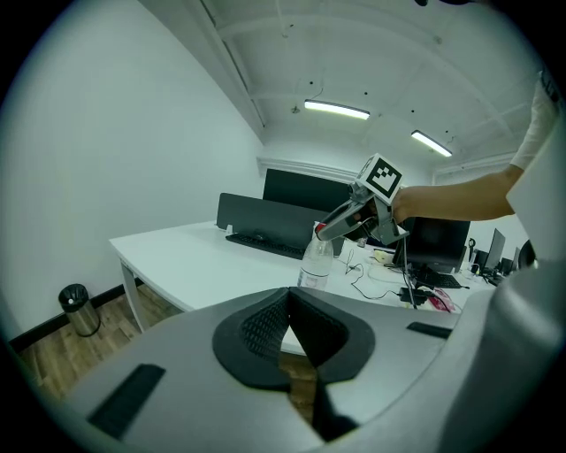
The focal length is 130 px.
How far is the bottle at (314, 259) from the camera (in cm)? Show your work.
True size: about 6.3 cm
Endpoints: (303, 257), (332, 264)
Size in the image = sqrt((332 - 303)^2 + (264 - 257)^2) = 30 px
Depth = focal length * true size / size in the image = 130 * 6.3 / 30 = 27.3 cm
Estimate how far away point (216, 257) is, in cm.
50.2
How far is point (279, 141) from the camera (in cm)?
334.1
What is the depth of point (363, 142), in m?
3.006
